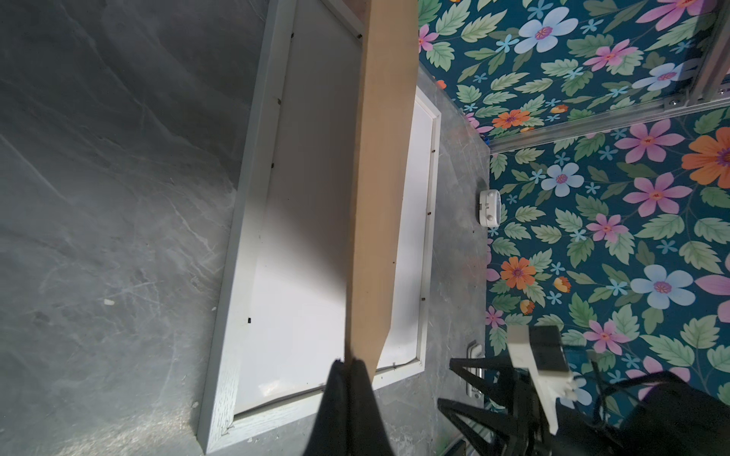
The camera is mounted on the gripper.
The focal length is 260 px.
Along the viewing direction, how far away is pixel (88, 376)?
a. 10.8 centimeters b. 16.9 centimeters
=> b
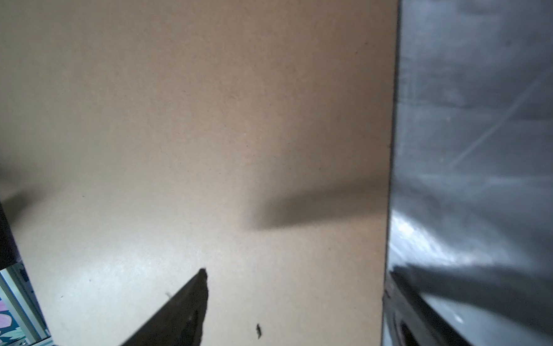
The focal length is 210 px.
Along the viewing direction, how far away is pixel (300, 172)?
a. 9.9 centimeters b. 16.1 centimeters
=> a
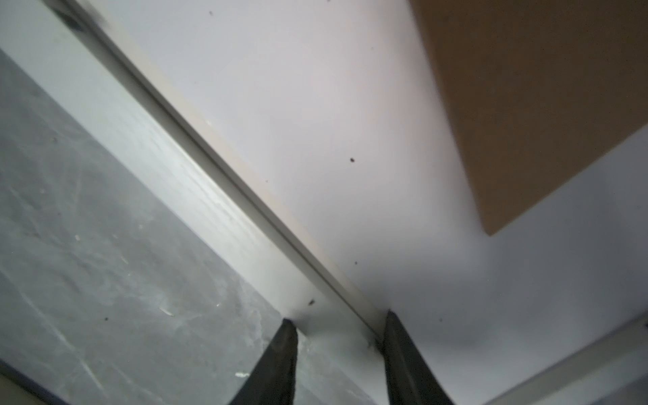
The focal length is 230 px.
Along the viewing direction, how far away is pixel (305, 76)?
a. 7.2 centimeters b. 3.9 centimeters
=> a
